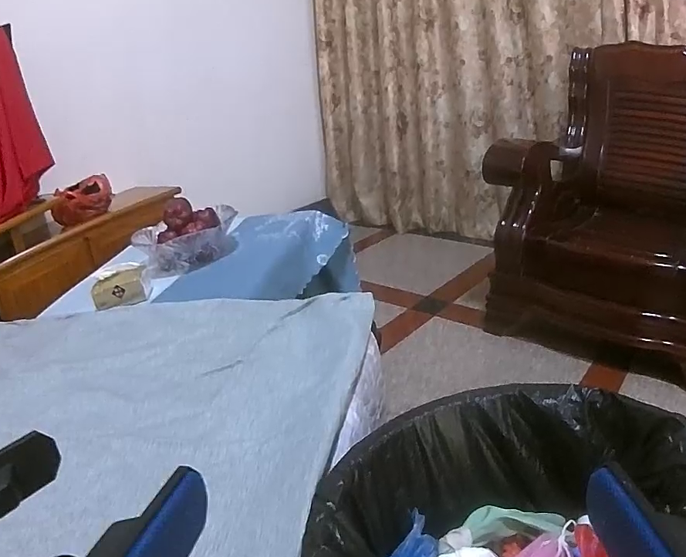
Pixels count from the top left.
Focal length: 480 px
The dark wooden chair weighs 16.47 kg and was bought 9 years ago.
**Question:** how far is the point near (165,393) from the black liner near (665,440) in real life
[m]
**Answer:** approx 0.57 meters

**Question:** I'd like the distance from the camera to the spot at (8,271). [m]
**Answer:** Its depth is about 1.29 meters.

**Question:** Which of the two, the black liner near (665,440) or the point near (165,393), is further from the camera?
**Answer:** The farther one is the point near (165,393).

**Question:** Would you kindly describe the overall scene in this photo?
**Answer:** This is an indoor room with a white wall, a patterned beige curtain and a tiled floor with reddish-brown bands. Furniture with cloth and plastic coverings stands on the left, and a dark, glossy wooden chair is on the right. In the foreground there is a bin, along with parts of what looks like a gripper.

**Question:** Looking at this photo, what's the depth of the spot at (232,28) in m?
**Answer:** About 2.21 meters from the camera.

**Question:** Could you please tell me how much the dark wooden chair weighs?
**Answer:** 16.47 kg

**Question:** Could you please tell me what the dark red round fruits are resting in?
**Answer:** The dark red round fruits are in a clear bowl.

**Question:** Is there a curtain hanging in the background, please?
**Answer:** Yes, there is.

